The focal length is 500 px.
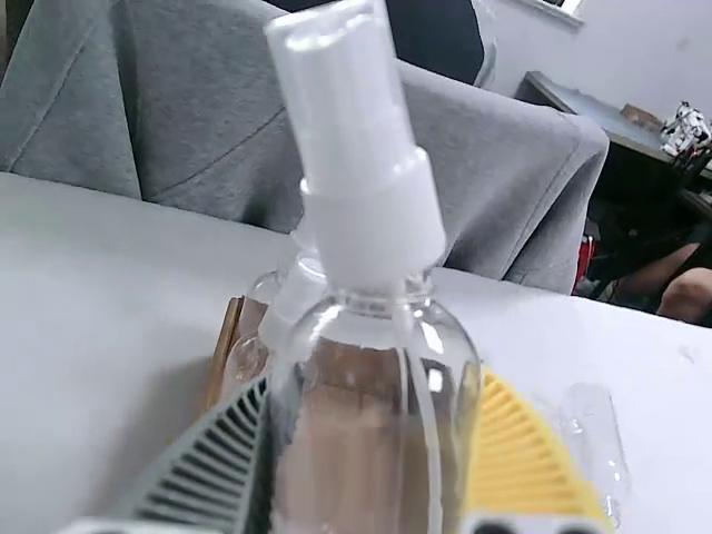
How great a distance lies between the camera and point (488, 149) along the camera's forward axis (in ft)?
1.510

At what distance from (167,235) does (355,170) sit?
37.4 cm

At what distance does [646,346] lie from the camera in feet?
1.705

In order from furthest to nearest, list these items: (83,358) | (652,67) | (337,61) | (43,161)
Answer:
(652,67)
(43,161)
(83,358)
(337,61)

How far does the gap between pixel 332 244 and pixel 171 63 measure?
0.358 metres

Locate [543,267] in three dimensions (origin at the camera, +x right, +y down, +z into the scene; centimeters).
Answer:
(20.1, -0.1, 54.5)

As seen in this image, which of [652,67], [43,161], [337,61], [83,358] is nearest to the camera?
[337,61]

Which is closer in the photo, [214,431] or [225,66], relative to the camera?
[214,431]

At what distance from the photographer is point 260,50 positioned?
1.239ft

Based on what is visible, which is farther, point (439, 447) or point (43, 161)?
point (43, 161)

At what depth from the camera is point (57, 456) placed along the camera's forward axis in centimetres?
25.4

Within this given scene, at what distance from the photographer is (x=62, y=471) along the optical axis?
0.820 ft

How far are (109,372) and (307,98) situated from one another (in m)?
0.281

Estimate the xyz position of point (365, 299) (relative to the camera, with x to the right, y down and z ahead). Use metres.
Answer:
(0.001, 0.006, 0.090)

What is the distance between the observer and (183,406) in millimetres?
300

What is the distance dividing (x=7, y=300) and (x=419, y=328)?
32.7 centimetres

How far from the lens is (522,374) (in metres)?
0.423

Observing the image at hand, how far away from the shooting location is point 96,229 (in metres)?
0.397

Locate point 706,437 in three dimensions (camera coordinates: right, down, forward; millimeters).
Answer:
(301, 146, 432)

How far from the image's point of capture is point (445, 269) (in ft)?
1.696

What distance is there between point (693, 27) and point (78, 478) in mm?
3079
